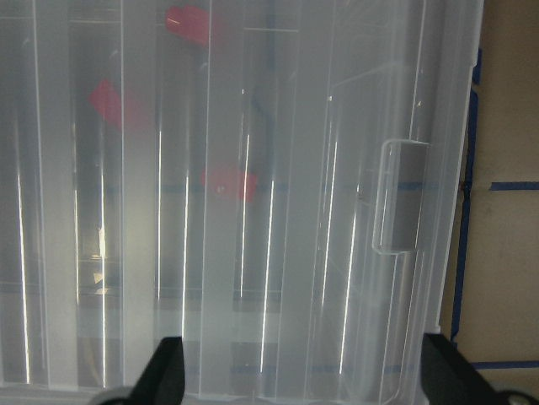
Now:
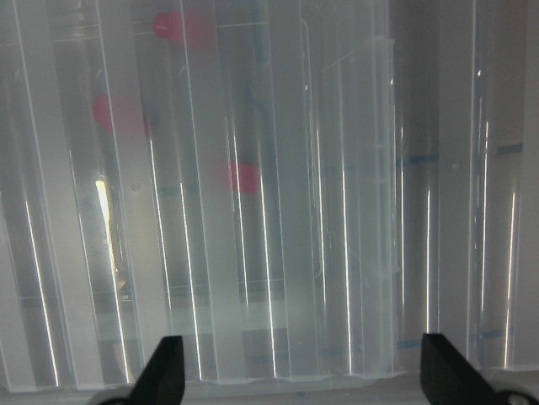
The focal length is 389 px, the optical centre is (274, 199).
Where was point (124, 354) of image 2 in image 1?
[103, 355]
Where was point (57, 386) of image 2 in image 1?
[27, 384]
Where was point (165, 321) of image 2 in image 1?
[151, 323]
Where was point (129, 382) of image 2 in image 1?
[105, 385]
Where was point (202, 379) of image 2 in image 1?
hidden
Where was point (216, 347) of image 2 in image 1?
[202, 356]
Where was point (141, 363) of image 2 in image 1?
[120, 365]
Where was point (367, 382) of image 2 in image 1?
out of view
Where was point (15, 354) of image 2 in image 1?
out of view
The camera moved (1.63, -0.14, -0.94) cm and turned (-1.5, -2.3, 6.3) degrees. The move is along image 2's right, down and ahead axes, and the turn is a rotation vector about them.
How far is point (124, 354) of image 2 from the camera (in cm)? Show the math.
Same point in image 1: (103, 355)
Lens distortion: small
Without the rotation = (103, 355) rotated by (1.5, 2.3, -6.3) degrees = (140, 357)
Disparity in x = 140 - 124 = 16 px
Pixels from centre = 140 - 274 = -134 px
Depth = (focal length · move right - pixels from centre · move ahead) / disparity = (389 · 1.63 - (-134) · (-0.94)) / 16 = (634.07 - 125.96) / 16 = 508.11 / 16 = 31.8 cm
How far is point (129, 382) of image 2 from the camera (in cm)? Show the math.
Same point in image 1: (105, 385)
Lens distortion: small
Without the rotation = (105, 385) rotated by (1.5, 2.3, -6.3) degrees = (145, 386)
Disparity in x = 145 - 129 = 16 px
Pixels from centre = 145 - 274 = -129 px
Depth = (focal length · move right - pixels from centre · move ahead) / disparity = (389 · 1.63 - (-129) · (-0.94)) / 16 = (634.07 - 121.26) / 16 = 512.81 / 16 = 32.1 cm
